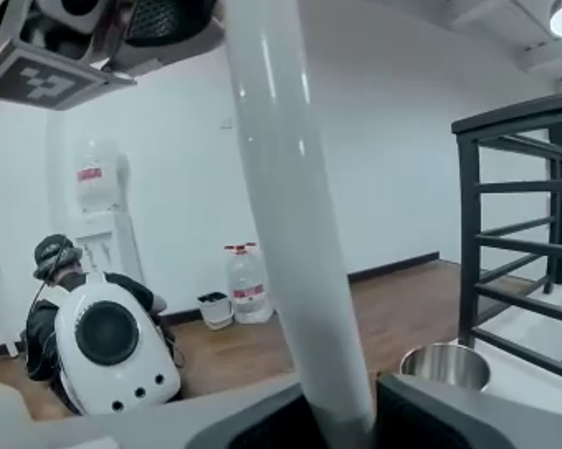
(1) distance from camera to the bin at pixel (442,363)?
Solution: ~54.8 centimeters
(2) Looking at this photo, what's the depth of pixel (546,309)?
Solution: ~40.0 centimeters
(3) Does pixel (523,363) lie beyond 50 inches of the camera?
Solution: no
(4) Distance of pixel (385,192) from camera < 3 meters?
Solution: yes
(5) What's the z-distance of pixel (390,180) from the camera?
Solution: ~203.9 centimeters
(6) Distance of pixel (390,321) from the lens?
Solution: ~128.0 centimeters
